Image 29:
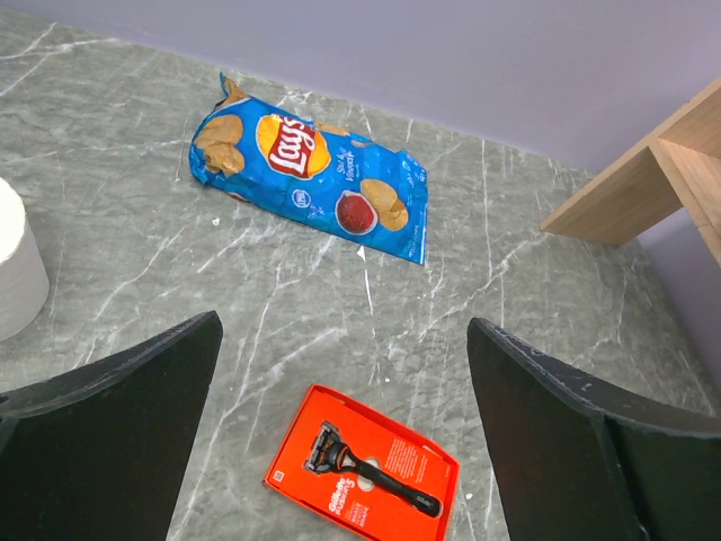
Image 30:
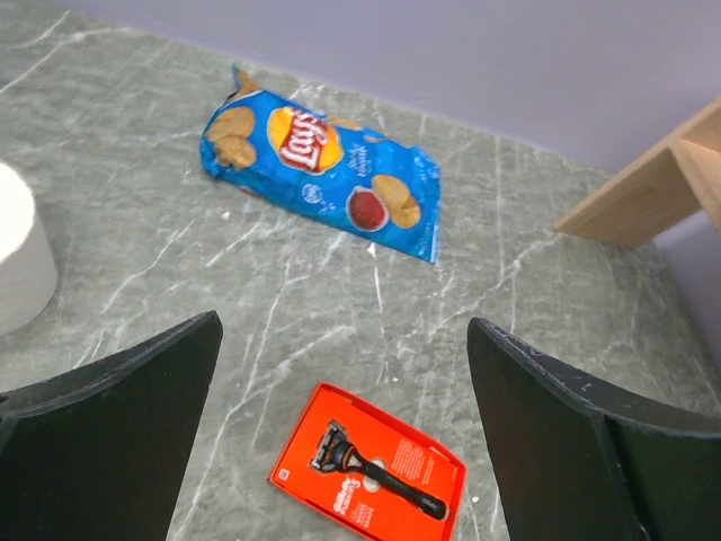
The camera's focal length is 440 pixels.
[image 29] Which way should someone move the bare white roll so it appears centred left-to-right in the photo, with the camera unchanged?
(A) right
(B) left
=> (A)
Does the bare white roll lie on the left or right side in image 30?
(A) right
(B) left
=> (B)
